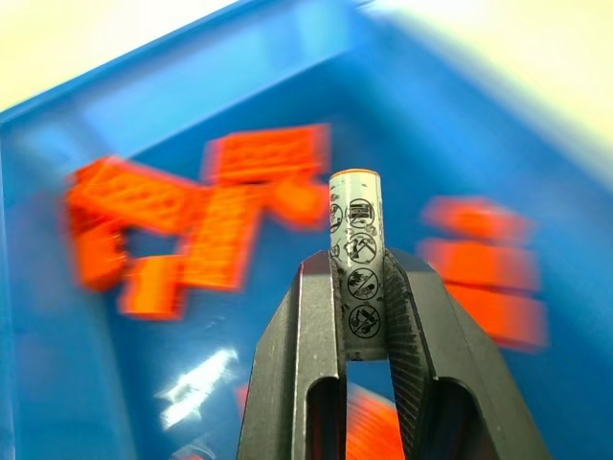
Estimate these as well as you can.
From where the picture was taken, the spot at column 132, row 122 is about 23cm away.
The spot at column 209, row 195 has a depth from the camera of 21cm.
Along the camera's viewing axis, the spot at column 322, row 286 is 8cm out.
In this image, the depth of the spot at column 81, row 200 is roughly 22cm.
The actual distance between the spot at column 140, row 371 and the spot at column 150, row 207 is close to 9cm.
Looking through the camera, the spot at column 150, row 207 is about 21cm away.
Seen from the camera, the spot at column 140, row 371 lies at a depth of 17cm.
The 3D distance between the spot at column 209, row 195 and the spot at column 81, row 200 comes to 8cm.
